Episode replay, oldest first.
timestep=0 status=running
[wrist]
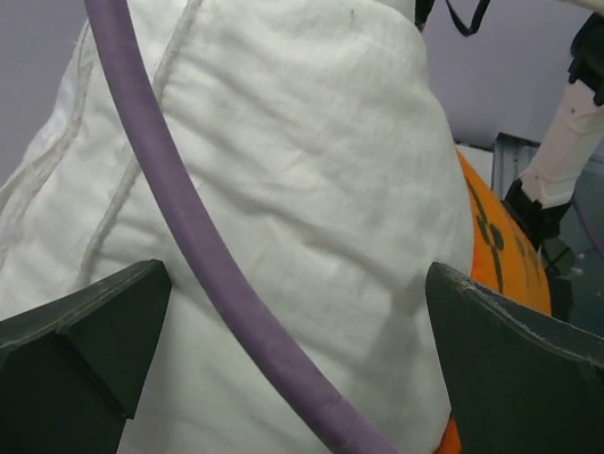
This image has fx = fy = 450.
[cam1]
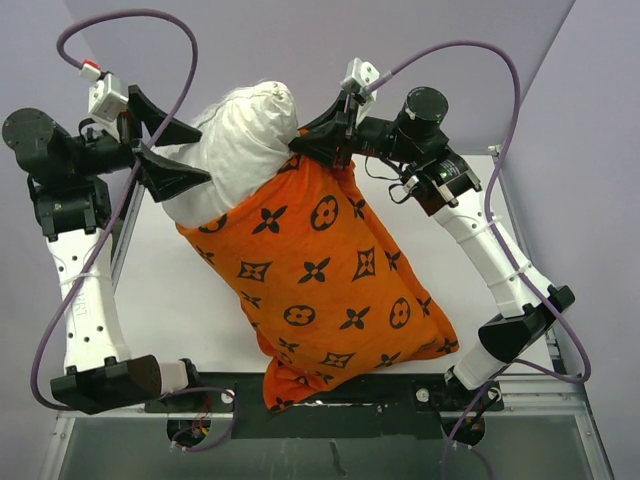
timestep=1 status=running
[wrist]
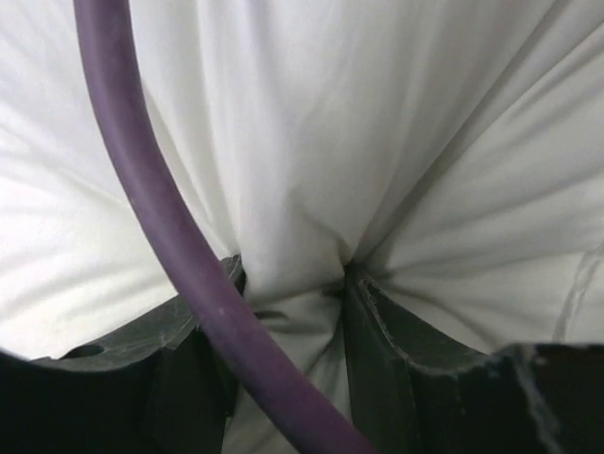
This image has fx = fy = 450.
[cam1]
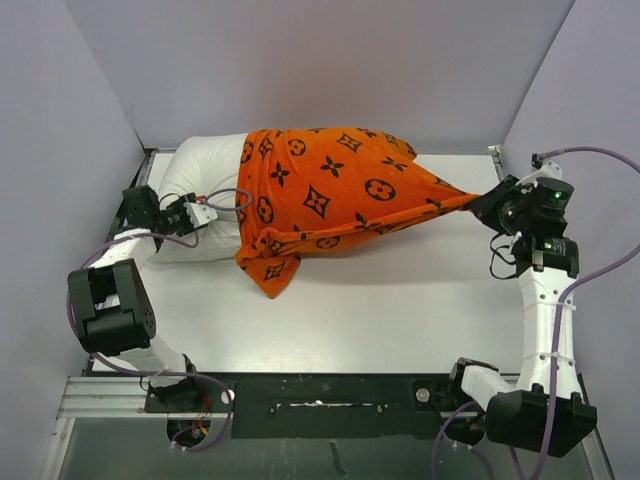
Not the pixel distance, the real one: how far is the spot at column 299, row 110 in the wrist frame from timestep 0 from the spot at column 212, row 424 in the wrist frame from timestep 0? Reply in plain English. 0.10 m or so.
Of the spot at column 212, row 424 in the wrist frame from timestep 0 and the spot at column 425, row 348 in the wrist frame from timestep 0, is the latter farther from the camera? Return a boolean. True
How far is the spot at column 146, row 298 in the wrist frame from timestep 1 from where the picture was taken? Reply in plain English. The spot at column 146, row 298 in the wrist frame from timestep 1 sits about 0.15 m away.
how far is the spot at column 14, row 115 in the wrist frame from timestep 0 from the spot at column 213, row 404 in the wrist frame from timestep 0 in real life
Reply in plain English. Approximately 0.67 m.
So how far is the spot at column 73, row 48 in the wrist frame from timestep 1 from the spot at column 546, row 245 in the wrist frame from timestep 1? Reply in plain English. Looks like 0.16 m.
